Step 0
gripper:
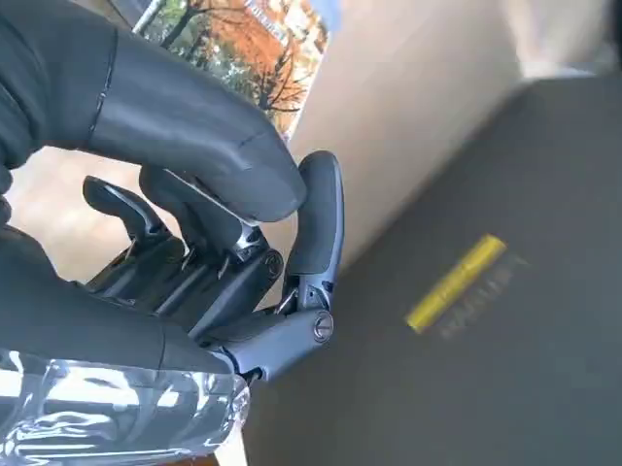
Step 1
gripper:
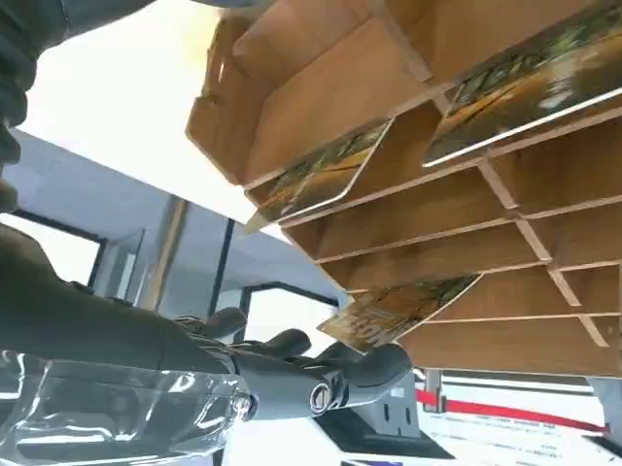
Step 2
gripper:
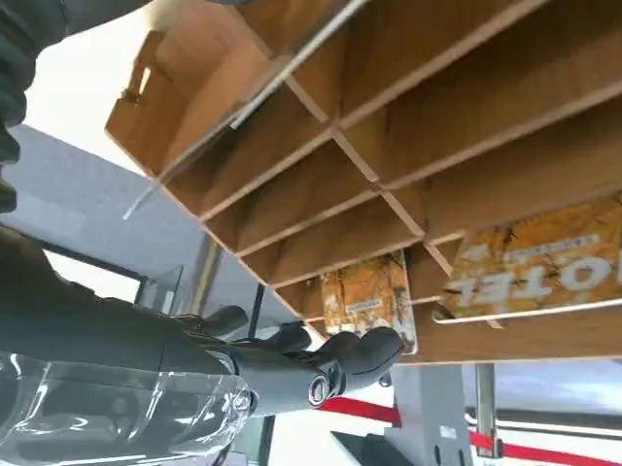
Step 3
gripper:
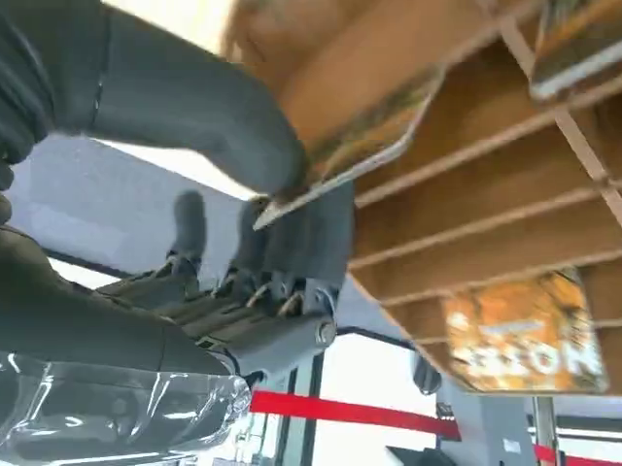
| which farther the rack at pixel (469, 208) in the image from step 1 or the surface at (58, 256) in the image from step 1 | surface at (58, 256) in the image from step 1 |
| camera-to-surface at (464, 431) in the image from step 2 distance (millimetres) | 1223 |
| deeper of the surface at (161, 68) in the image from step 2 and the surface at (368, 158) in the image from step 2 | surface at (161, 68) in the image from step 2 |
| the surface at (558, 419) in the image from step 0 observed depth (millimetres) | 172 |
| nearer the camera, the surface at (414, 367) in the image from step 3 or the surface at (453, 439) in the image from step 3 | surface at (453, 439) in the image from step 3 |
